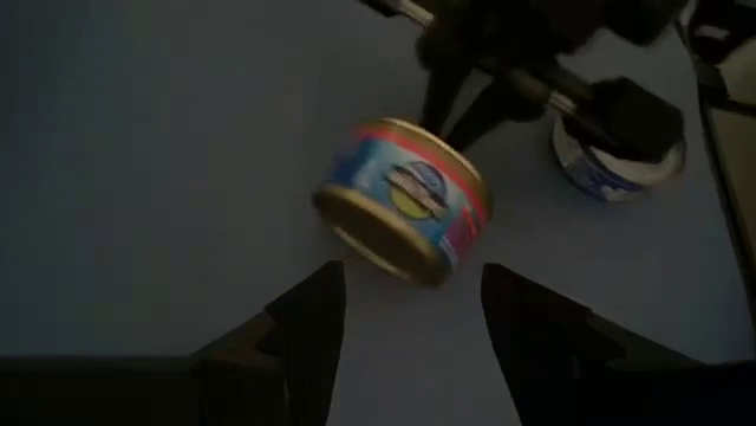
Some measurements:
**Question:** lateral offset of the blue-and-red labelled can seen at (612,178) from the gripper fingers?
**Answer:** right: 14.3 cm

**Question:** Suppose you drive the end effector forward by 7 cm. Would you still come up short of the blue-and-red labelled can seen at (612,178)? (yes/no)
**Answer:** yes

